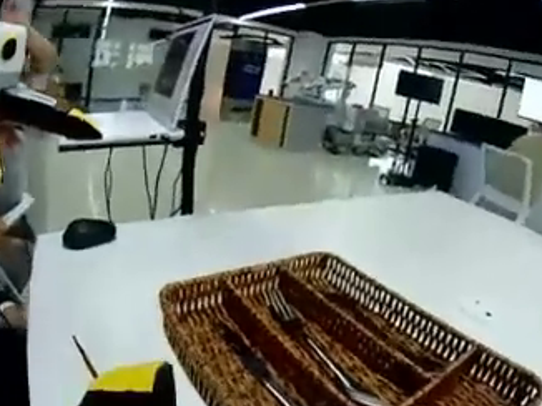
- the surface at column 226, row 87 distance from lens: 5.837 m
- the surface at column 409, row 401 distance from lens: 0.242 m
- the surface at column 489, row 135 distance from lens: 3.749 m
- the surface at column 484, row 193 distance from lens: 1.965 m
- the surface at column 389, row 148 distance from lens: 4.968 m
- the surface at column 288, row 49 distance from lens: 5.480 m
